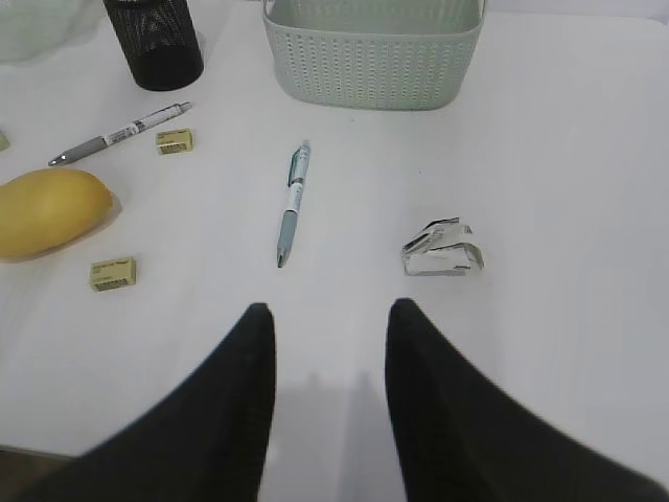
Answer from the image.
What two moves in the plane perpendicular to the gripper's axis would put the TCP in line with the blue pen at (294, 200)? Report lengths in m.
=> 0.026 metres left and 0.083 metres down
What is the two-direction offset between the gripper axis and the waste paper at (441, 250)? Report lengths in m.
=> 0.090 metres right and 0.106 metres down
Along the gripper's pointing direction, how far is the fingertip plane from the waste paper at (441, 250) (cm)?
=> 25.7 centimetres
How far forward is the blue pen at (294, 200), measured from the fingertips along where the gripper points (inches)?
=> 12.2 inches
